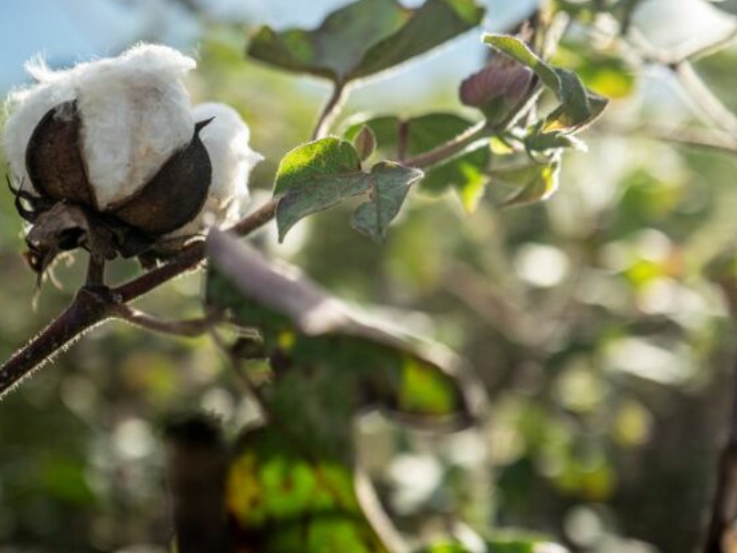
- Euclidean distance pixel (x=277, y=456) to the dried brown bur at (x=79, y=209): 62 millimeters.
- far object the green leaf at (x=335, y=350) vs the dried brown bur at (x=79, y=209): The dried brown bur.
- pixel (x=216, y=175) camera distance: 226 millimeters.
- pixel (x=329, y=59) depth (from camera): 283 millimeters.
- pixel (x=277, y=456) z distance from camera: 212 millimeters.
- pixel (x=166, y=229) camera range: 219 millimeters.
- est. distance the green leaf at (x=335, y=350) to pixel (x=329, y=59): 123 millimeters.
